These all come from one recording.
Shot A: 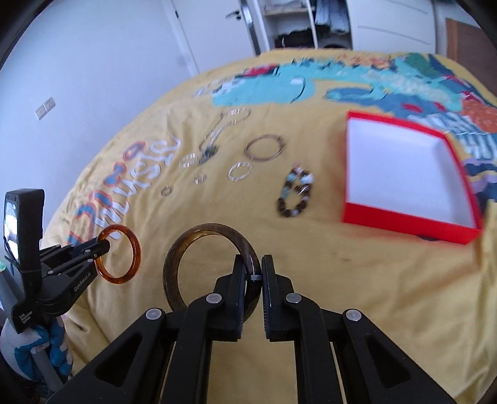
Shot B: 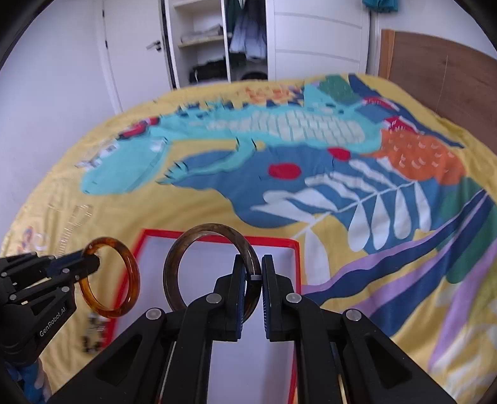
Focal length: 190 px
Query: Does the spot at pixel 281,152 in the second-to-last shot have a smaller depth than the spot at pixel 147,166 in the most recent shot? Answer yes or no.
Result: yes
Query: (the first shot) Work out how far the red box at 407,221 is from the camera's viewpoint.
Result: 0.157 meters
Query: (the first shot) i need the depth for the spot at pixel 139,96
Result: 1.454 meters
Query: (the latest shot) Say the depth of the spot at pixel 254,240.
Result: 0.225 meters
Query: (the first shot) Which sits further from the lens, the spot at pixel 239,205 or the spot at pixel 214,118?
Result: the spot at pixel 214,118
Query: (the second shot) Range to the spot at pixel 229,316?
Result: 0.068 meters
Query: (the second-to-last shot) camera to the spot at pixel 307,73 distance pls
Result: 0.551 meters
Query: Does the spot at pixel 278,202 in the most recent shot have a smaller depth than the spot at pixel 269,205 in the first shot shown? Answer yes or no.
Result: no
